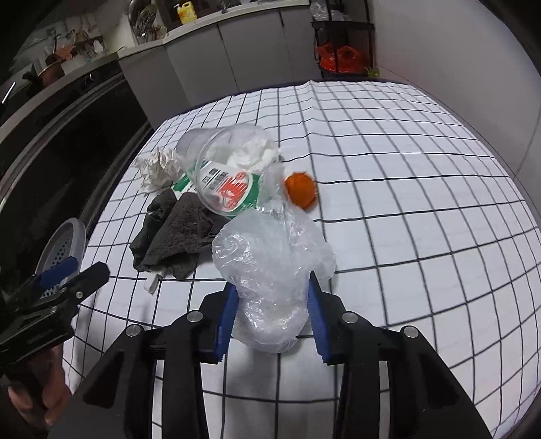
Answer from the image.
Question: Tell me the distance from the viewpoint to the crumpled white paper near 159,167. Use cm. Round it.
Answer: about 24 cm

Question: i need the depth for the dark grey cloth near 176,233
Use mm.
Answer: about 171 mm

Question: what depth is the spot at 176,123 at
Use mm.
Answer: about 422 mm

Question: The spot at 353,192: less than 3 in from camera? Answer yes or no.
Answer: no

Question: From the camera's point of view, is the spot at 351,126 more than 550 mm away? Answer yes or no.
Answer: no

